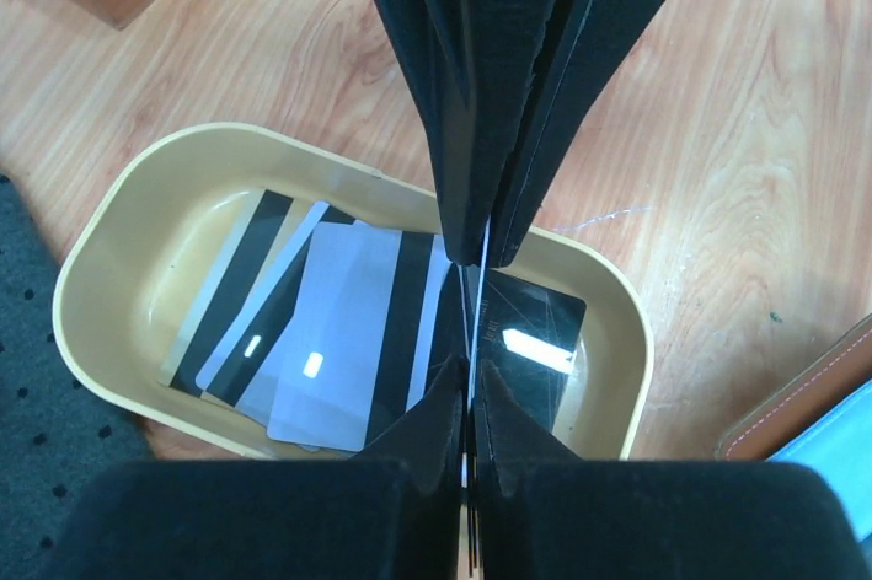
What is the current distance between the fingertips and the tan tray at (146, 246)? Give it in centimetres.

14.5cm.

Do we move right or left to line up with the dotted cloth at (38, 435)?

Left.

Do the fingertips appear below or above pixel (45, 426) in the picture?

Above.

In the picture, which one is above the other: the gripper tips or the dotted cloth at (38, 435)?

The gripper tips.

